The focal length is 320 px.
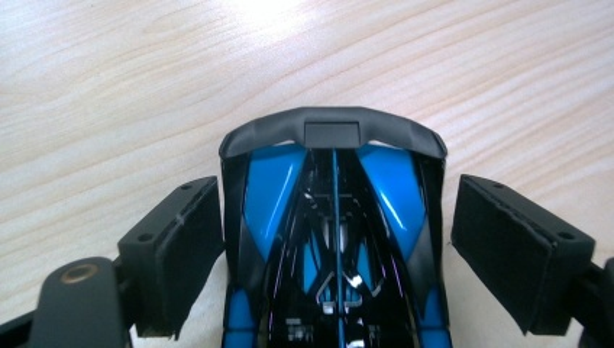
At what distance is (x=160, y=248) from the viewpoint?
0.207 feet

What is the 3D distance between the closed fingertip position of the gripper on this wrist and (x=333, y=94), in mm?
53

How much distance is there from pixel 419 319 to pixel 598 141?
129mm

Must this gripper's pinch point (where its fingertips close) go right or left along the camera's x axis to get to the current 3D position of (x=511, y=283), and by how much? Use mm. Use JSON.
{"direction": "right", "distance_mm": 37}

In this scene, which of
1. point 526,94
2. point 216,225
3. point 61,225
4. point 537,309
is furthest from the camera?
point 526,94

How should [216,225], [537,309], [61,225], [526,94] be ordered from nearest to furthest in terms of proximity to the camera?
[537,309], [216,225], [61,225], [526,94]

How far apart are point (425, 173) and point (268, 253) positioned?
45 millimetres

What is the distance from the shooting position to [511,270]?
0.234 feet

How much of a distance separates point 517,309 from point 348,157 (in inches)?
2.06

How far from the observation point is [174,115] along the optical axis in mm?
137

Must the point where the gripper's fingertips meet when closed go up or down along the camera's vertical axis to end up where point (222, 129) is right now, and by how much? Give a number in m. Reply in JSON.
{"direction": "up", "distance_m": 0.027}

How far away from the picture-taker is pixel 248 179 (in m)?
0.082

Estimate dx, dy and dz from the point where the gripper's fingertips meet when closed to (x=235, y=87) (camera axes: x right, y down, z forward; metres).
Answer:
(-0.042, -0.047, 0.030)

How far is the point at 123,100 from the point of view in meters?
0.139

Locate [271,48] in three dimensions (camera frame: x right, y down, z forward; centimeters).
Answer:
(-1.7, -6.1, 15.2)

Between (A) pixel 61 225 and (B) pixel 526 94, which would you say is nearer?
(A) pixel 61 225

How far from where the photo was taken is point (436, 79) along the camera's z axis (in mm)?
148

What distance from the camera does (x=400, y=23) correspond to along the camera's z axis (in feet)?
0.526

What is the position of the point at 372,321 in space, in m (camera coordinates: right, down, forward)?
(0.016, 0.035, 0.075)

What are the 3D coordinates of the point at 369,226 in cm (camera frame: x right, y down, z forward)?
(1.6, 1.4, 8.2)

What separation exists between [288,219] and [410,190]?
1.26 inches

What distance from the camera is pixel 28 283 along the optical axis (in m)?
0.111

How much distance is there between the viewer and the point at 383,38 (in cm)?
15.6

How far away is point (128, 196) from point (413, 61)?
14.0 centimetres

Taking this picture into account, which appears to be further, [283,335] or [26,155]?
[26,155]

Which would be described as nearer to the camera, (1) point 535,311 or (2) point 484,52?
(1) point 535,311
